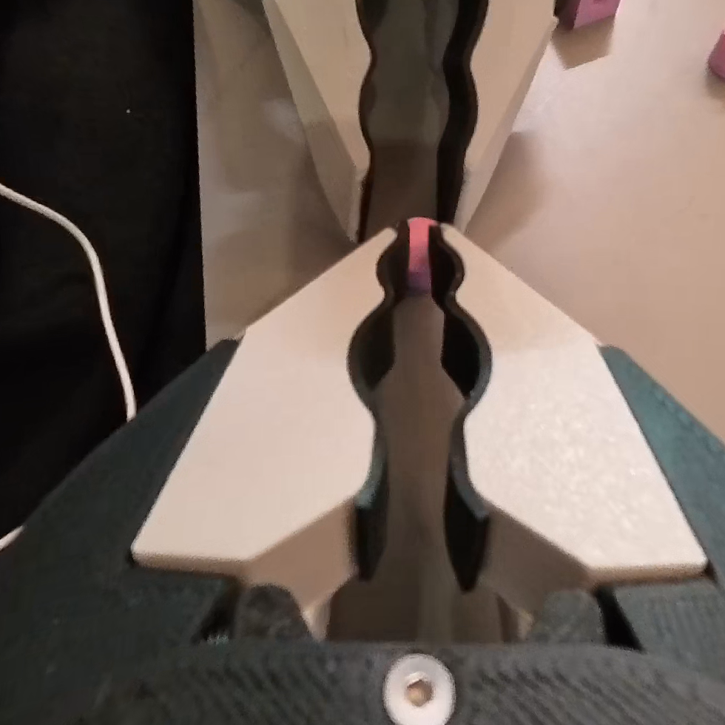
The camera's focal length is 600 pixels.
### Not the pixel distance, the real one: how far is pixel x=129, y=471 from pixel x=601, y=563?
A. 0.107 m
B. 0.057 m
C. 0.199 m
B. 0.057 m

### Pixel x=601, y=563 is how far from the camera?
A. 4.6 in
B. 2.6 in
B. 2.6 in

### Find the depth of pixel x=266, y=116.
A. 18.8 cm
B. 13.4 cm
A. 18.8 cm

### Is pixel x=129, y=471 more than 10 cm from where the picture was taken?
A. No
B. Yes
A. No

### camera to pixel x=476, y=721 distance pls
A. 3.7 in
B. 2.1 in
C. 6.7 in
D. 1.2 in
B. 2.1 in

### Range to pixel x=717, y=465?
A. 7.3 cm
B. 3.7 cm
A. 7.3 cm

